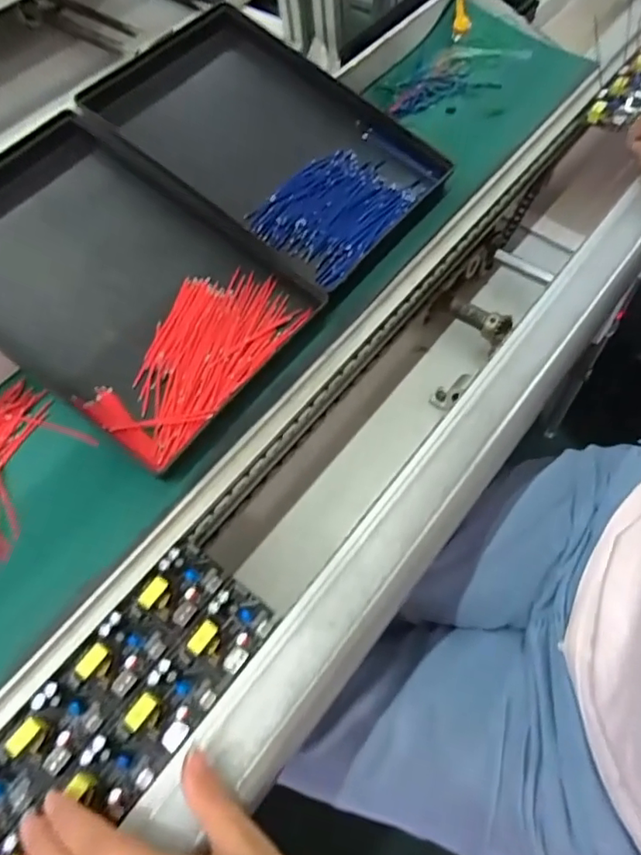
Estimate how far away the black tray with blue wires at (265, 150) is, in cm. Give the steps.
Endpoints: (151, 47), (399, 236)
True span ≈ 28.3 cm
Span in pixels = √((399 - 151)² + (236 - 47)²) = 312 px
Focal length ≈ 540 px
Distance = focal length × true span / span in pixels = 540 × 28.3 / 312 = 49.0 cm
